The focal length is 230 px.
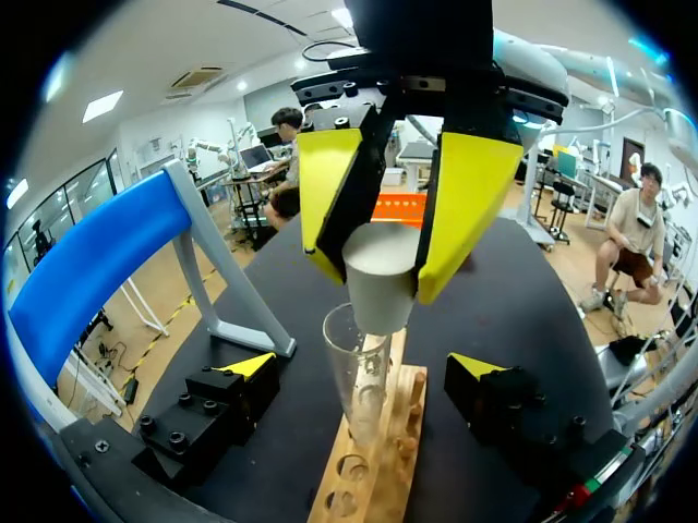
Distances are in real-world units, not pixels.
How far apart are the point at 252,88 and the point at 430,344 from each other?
20.872 feet

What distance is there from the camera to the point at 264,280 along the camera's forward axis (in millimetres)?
437

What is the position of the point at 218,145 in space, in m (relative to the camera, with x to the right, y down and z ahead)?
(-1.581, -1.427, 1.948)

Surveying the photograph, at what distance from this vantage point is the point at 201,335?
1.066ft

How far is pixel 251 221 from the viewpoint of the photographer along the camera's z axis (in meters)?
2.366

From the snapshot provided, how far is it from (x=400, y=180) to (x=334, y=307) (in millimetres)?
3472

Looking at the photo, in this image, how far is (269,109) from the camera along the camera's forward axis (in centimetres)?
436.8

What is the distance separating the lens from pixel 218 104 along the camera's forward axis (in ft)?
11.790

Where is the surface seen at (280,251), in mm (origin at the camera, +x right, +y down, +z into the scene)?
(-186, -50, 522)

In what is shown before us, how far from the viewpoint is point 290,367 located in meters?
0.278

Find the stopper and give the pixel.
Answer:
(381,283)

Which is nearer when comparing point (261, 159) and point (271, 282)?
point (271, 282)

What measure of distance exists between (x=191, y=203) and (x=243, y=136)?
379.6cm

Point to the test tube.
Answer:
(357, 365)

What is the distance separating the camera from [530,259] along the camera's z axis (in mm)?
417

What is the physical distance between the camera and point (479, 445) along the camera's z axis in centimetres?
16.9

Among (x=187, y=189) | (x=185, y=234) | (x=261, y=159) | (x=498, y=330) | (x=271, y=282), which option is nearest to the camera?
(x=187, y=189)

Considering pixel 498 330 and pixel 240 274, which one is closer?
pixel 240 274

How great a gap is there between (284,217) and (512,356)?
1.688 metres
